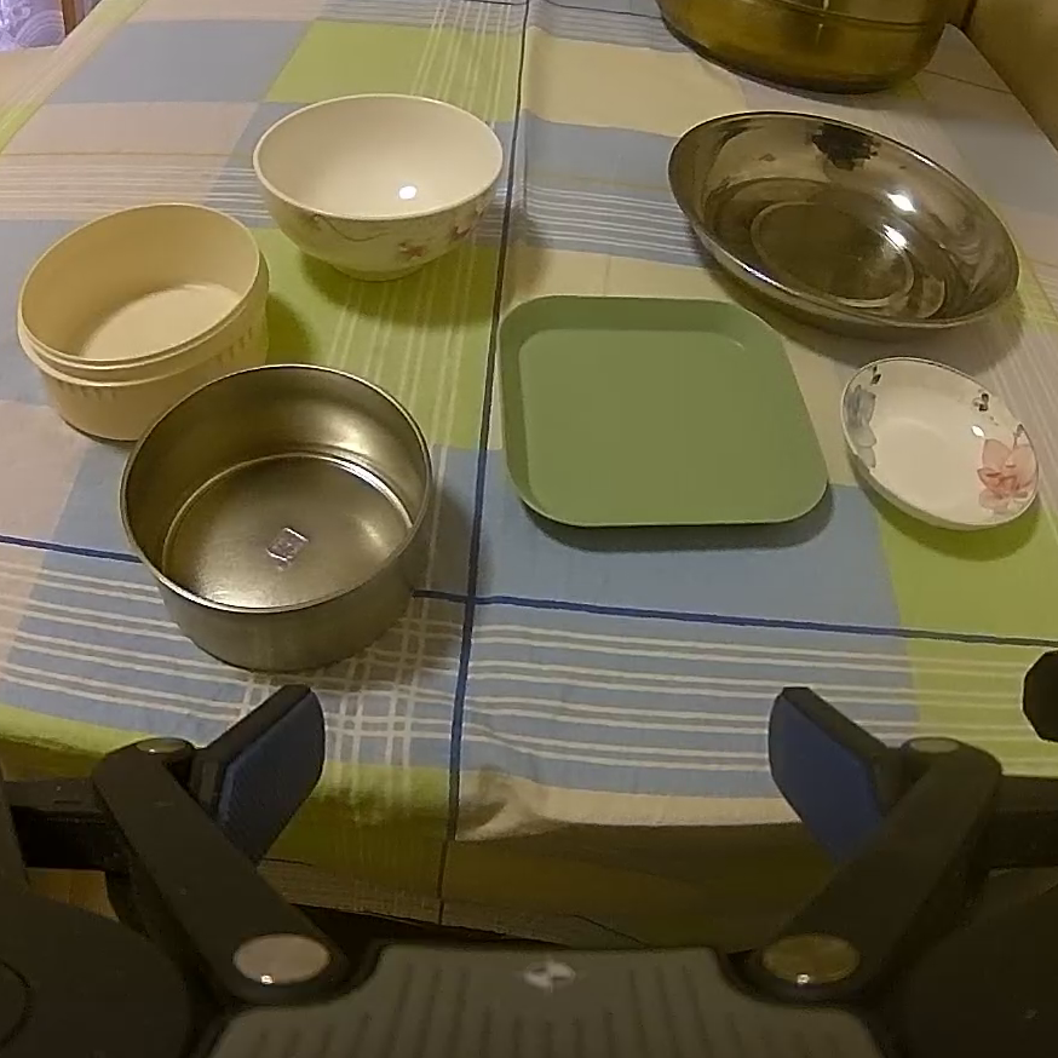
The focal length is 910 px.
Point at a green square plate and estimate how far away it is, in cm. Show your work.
Pixel: (640, 410)
Endpoints: (504, 410), (805, 410)
Size in pixels = 805 - 504 = 301 px
Physical size ≈ 14.5 cm
Depth = focal length · physical size / size in pixels = 910 · 14.5 / 301 = 43.8 cm
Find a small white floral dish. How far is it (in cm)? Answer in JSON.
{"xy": [936, 443], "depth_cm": 42.0}
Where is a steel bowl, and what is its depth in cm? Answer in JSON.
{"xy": [277, 498], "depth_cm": 36.2}
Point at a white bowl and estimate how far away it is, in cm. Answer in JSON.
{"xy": [378, 187], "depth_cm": 47.1}
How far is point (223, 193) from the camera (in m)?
0.497
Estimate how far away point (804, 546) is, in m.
0.378
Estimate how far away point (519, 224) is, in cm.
50.0
